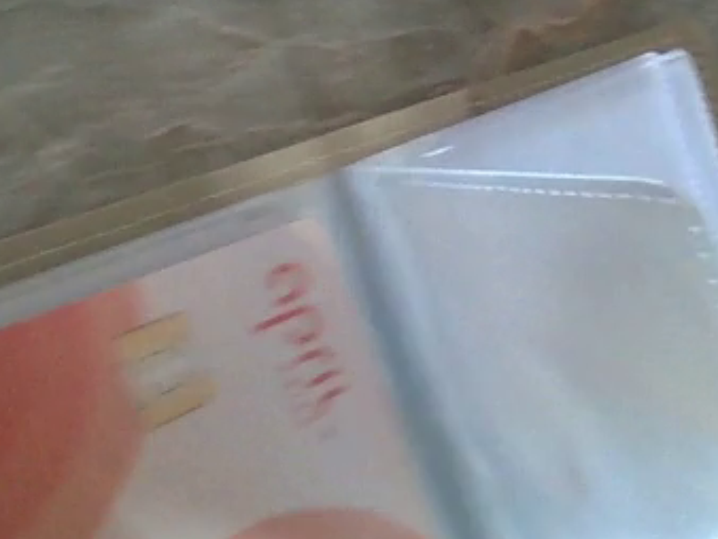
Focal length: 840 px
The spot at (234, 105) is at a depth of 11.1 centimetres.
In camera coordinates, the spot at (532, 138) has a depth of 12.9 centimetres.
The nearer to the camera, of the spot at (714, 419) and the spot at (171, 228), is the spot at (171, 228).
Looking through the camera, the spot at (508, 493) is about 11.8 centimetres away.
